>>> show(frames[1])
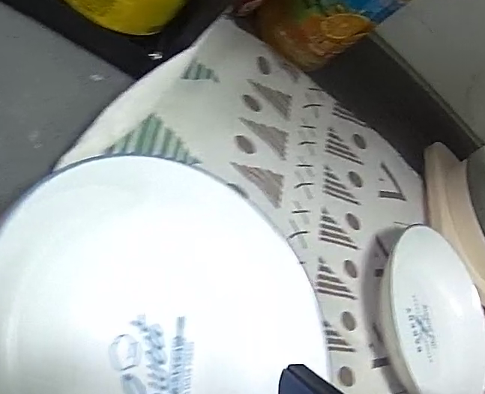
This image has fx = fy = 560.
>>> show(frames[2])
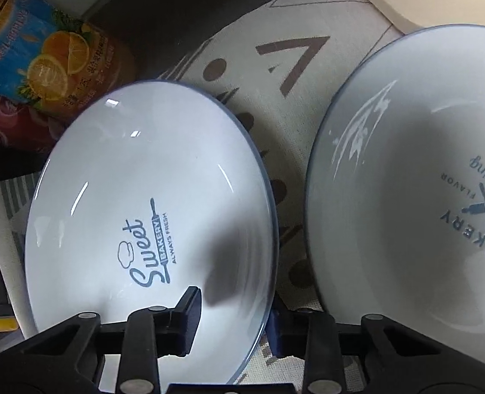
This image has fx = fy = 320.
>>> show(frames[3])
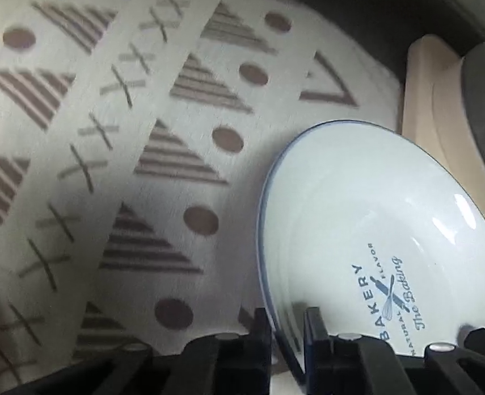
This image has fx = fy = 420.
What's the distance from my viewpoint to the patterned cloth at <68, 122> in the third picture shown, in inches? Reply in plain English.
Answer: Its depth is about 7.0 inches.
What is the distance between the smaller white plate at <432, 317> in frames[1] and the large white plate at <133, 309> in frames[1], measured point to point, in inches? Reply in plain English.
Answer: My estimate is 12.2 inches.
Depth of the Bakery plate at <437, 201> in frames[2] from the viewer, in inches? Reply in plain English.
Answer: It's about 5.1 inches away.
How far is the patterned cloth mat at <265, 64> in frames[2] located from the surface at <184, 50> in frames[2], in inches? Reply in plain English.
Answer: Around 2.6 inches.
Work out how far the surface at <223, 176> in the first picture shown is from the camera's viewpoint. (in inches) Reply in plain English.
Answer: 14.8 inches, roughly.
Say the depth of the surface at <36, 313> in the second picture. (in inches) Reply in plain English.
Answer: Its depth is about 7.3 inches.
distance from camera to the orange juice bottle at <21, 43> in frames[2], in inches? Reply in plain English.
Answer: Roughly 5.6 inches.
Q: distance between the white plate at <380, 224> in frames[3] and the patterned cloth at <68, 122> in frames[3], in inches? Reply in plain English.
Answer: I'd say 6.2 inches.
